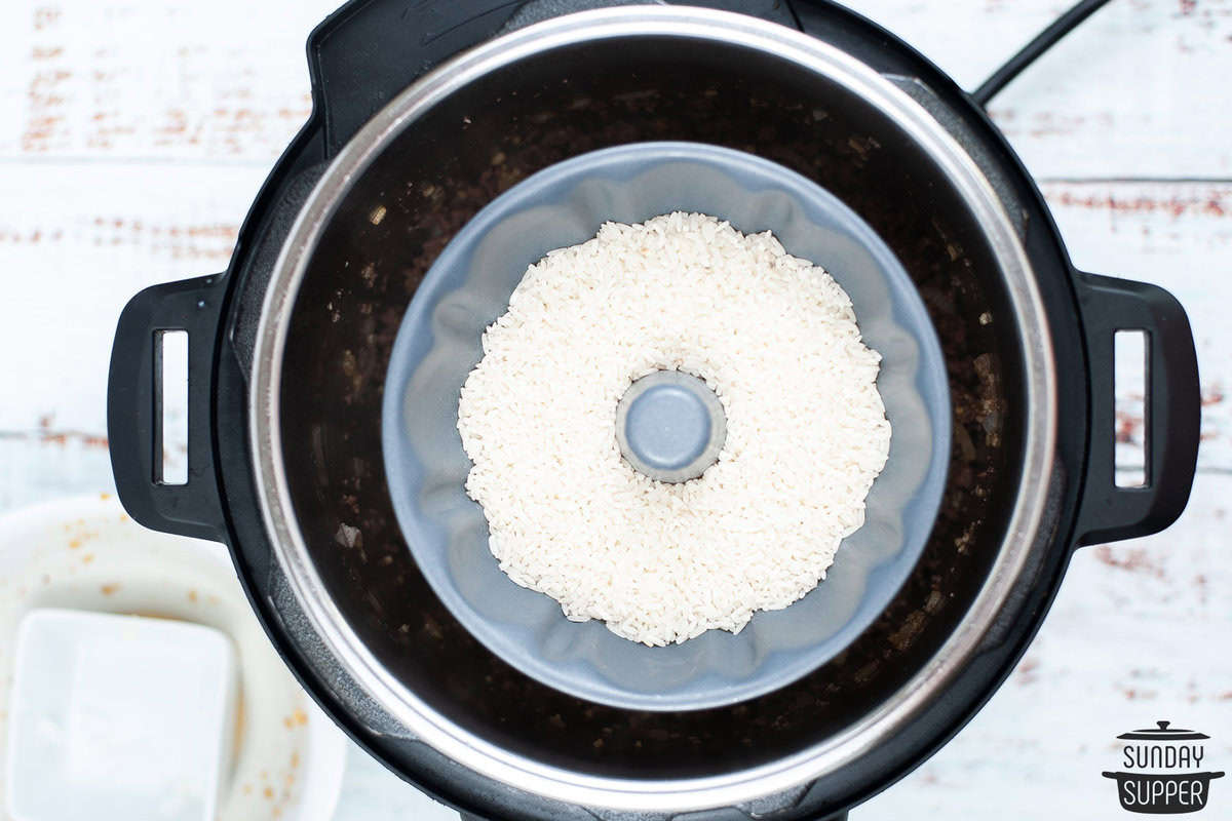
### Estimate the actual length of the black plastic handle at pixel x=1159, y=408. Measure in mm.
approx. 73mm

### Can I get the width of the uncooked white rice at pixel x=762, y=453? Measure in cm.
approx. 14.5cm

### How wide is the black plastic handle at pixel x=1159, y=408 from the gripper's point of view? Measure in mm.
approx. 40mm

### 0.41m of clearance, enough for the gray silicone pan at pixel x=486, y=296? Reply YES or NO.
YES

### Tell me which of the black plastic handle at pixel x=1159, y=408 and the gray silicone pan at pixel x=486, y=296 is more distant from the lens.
the gray silicone pan

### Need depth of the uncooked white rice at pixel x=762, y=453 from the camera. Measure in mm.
approx. 497mm

